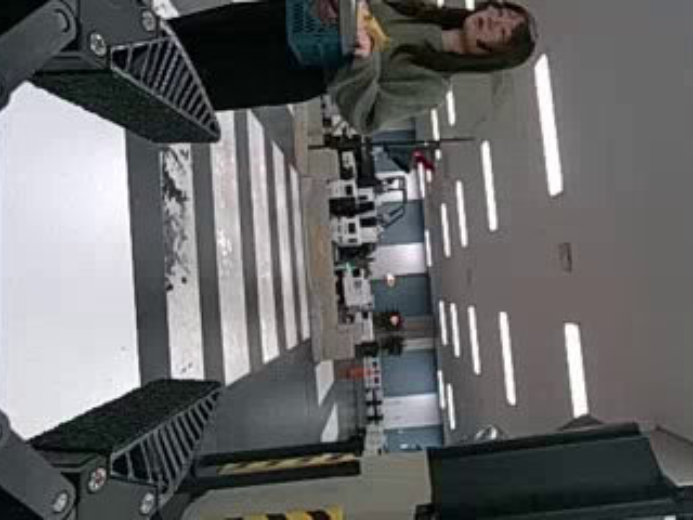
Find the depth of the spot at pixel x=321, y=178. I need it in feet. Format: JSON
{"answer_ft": 22.7}

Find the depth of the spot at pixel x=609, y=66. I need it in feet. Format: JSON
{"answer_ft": 9.8}

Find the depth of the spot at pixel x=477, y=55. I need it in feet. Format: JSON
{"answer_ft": 4.8}

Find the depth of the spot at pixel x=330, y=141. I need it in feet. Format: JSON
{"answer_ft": 23.8}

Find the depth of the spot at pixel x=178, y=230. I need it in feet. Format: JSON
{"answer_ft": 8.6}

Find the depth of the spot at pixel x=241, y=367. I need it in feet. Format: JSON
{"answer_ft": 11.3}

